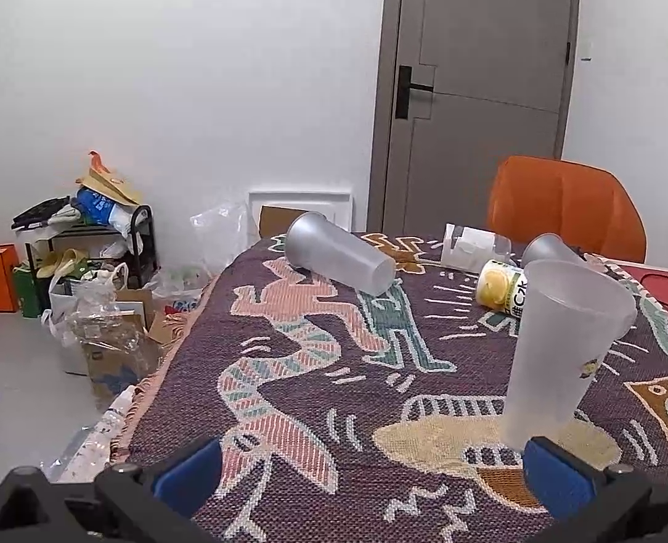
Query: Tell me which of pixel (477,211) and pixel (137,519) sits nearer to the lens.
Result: Pixel (137,519).
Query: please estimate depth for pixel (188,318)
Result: Close to 0.56 meters.
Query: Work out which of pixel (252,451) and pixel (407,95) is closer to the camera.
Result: Pretty sure it's pixel (252,451).
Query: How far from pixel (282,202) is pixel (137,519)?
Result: I'd say 1.99 meters.
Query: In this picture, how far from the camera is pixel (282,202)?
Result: Pixel (282,202) sits about 2.02 meters away.
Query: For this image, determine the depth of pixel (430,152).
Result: It's 1.96 meters away.
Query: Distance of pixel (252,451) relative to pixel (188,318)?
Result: 0.27 meters or so.
